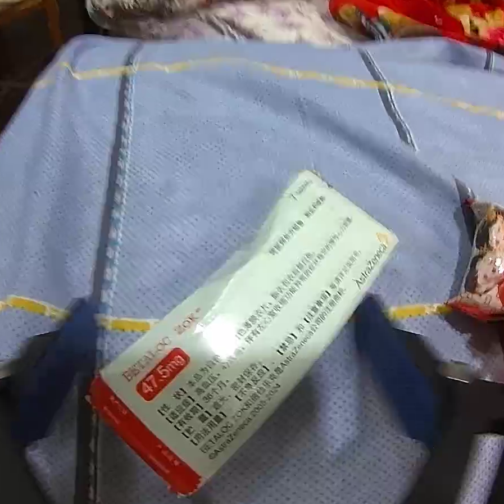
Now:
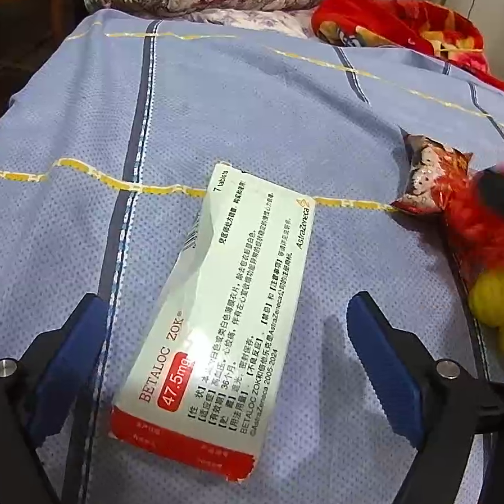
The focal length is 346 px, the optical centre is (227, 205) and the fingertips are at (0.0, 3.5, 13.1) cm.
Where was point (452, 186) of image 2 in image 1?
out of view
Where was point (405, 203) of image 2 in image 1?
[464, 304]
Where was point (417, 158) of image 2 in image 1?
[482, 236]
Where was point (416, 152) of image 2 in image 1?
[480, 226]
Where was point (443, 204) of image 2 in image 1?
out of view
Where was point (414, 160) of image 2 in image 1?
[478, 239]
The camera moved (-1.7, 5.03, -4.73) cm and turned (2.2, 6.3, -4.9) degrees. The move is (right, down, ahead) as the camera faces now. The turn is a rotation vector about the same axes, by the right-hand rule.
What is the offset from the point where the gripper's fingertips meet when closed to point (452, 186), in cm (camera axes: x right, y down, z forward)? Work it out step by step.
Same point in image 1: out of view, so can't triangulate
Depth ~ 15.0 cm
Right of the camera ~ 11.5 cm
Down from the camera ~ -1.0 cm
Offset = (right, down, depth) - fingertips = (11.5, -1.0, 15.0) - (0.0, 3.5, 13.1) = (11.5, -4.5, 1.9) cm
Between the fingers? no
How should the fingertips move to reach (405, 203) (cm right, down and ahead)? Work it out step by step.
Same point in image 1: (464, 304)
Lens distortion: too large to triangulate
Depth ~ 15.8 cm
Right of the camera ~ 9.0 cm
Down from the camera ~ -0.1 cm
Offset = (right, down, depth) - fingertips = (9.0, -0.1, 15.8) - (0.0, 3.5, 13.1) = (9.0, -3.6, 2.7) cm
Between the fingers? no
